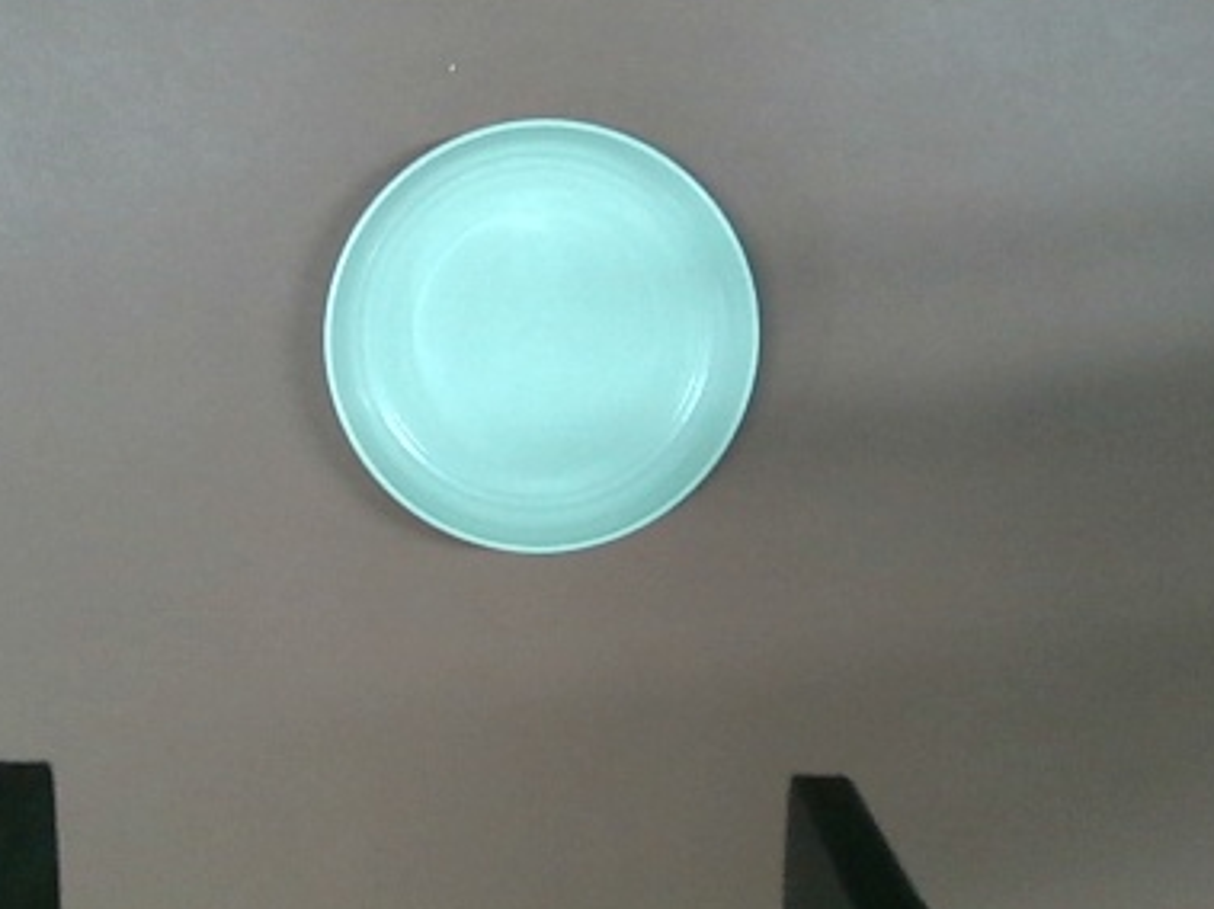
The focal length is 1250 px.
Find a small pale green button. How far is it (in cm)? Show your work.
Position in the image: (542, 321)
Edge pixels: (388, 490), (696, 182)
Size in pixels = √((696 - 388)² + (490 - 182)²) = 436 px
Physical size ≈ 18.3 cm
Depth = focal length × physical size / size in pixels = 1250 × 18.3 / 436 = 52.5 cm
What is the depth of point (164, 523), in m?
0.548
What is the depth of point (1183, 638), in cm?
55.1
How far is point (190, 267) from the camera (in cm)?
53.2
